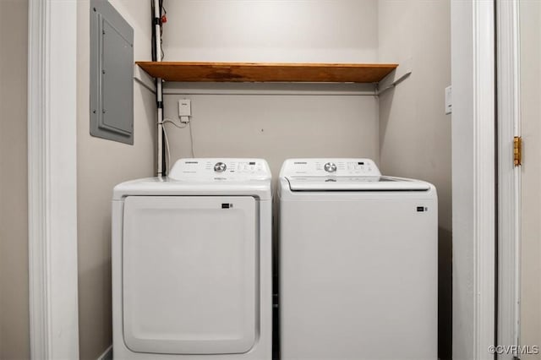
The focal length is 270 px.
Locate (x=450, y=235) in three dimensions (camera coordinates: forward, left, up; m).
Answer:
(1.23, -0.83, -0.26)

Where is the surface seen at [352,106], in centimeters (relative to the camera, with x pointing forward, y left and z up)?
(194, -59, 54)

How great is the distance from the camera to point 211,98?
190 cm

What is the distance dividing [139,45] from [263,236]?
1.43 meters

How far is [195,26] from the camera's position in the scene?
1.90m

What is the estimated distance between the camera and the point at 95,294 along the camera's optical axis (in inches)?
46.4

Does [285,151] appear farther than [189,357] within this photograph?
Yes

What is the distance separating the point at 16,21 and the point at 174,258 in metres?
0.98

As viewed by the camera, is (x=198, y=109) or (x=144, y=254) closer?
(x=144, y=254)

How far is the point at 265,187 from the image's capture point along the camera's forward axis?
42.2 inches

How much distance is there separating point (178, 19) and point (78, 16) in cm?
95

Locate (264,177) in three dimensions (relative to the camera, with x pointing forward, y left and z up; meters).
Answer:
(1.54, 0.04, 0.02)

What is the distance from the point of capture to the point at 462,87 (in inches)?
40.1

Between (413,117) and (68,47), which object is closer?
(68,47)

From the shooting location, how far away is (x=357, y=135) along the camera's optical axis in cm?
194

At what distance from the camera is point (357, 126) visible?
1.94m

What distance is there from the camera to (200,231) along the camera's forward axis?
1.04m

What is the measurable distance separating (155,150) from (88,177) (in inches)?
30.7

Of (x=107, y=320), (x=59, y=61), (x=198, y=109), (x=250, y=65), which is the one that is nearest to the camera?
(x=59, y=61)

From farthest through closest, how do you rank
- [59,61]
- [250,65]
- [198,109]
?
[198,109]
[250,65]
[59,61]

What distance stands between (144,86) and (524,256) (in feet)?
6.71

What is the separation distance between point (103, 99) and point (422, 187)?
143 cm

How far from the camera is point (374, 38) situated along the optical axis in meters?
1.93
